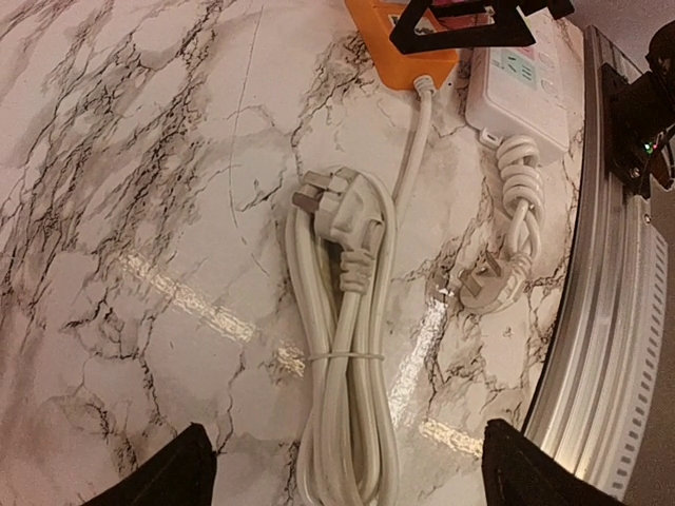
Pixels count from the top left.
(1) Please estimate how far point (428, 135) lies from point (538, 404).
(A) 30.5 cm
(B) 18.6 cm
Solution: (B) 18.6 cm
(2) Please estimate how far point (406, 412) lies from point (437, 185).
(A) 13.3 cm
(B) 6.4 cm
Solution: (A) 13.3 cm
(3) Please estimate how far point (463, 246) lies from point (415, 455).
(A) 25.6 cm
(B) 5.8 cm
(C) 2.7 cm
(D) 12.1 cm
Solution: (D) 12.1 cm
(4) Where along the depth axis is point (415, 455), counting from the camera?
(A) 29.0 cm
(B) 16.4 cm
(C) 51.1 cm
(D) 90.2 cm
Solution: (B) 16.4 cm
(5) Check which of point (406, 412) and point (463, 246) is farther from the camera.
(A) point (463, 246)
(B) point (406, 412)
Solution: (A) point (463, 246)
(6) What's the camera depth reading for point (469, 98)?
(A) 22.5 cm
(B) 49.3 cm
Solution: (A) 22.5 cm
